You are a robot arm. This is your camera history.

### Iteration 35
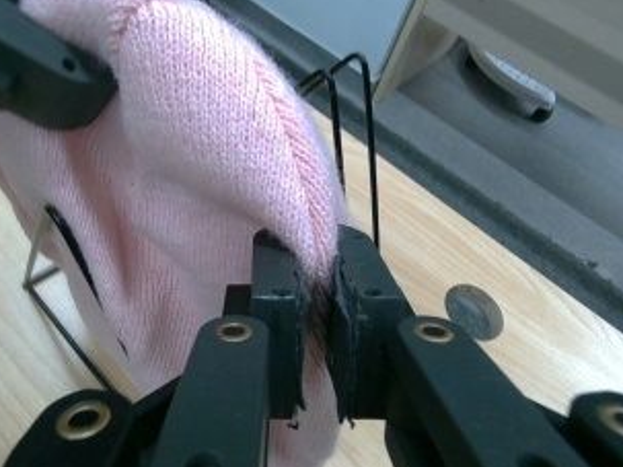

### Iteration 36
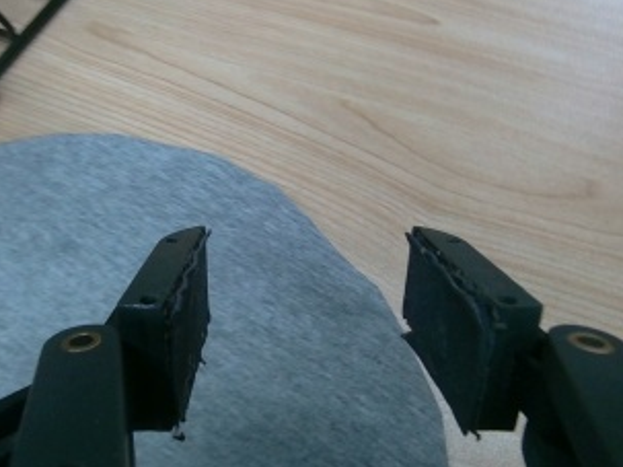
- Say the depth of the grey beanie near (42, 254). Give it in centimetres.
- 14.2 cm.
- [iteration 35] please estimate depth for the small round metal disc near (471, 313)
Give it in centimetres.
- 36.9 cm.
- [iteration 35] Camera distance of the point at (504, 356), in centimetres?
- 35.3 cm.
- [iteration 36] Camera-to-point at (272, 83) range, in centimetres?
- 18.1 cm.
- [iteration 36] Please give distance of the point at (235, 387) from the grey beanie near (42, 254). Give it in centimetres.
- 7.9 cm.
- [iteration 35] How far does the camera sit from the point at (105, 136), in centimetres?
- 10.4 cm.
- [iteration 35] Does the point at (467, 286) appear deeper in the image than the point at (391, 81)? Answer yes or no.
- No.
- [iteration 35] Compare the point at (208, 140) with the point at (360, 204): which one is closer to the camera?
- The point at (208, 140).
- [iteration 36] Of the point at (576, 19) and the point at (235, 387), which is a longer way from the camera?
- The point at (576, 19).
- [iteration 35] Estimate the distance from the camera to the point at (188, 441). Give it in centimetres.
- 4.8 cm.
